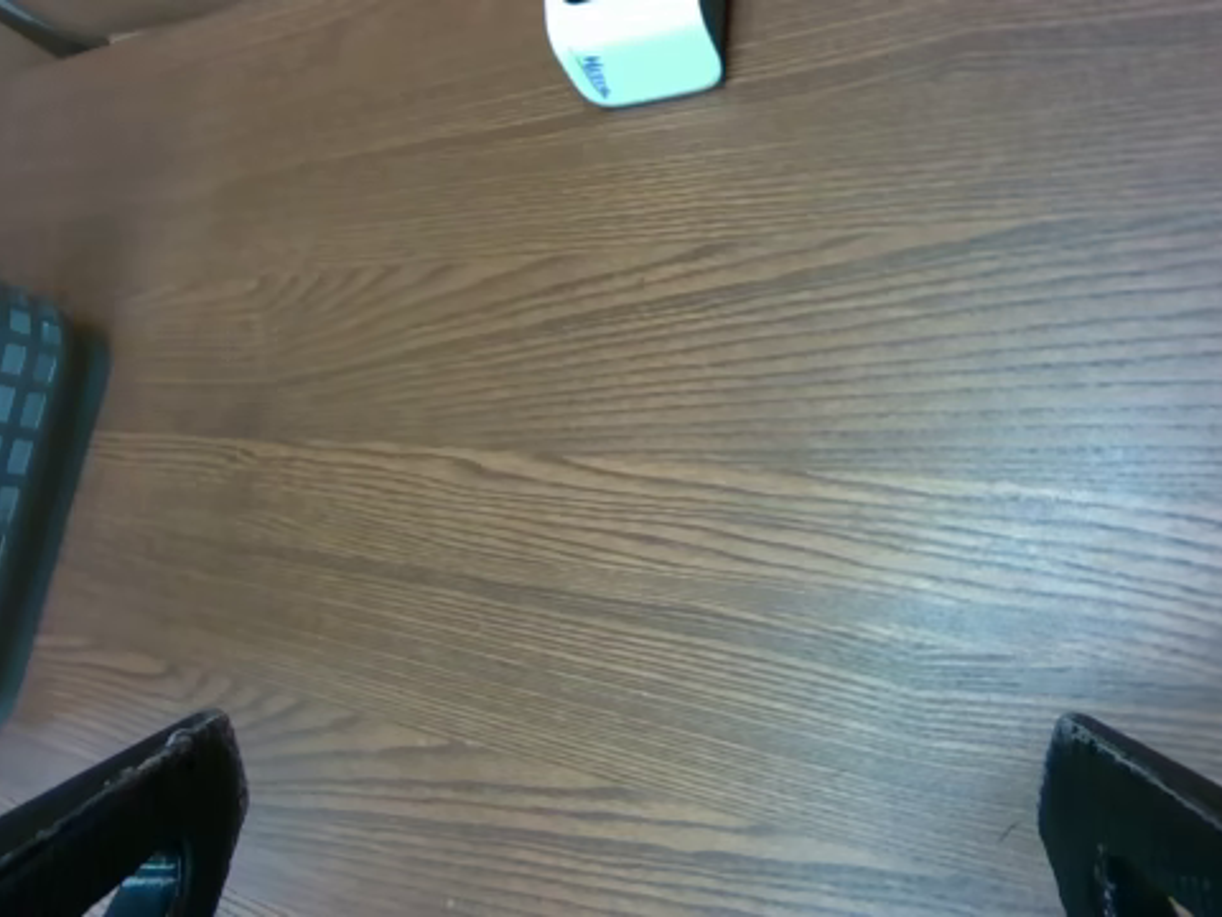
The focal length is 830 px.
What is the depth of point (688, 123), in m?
0.467
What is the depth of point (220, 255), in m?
0.641
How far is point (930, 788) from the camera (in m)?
0.346
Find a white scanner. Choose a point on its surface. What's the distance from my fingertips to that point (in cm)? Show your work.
Where the fingertips would meet: at (635, 758), depth ≈ 9.5 cm
White scanner: at (635, 47), depth ≈ 44.1 cm
Forward = object depth - fingertip depth = 44.1 - 9.5 = 34.6 cm
Right of the fingertips ≈ -0.1 cm
Down from the fingertips ≈ -25.3 cm
Straight-line distance = √(forward² + right² + down²) = √(34.6² + (-0.1)² + (-25.3)²) = 42.9 cm
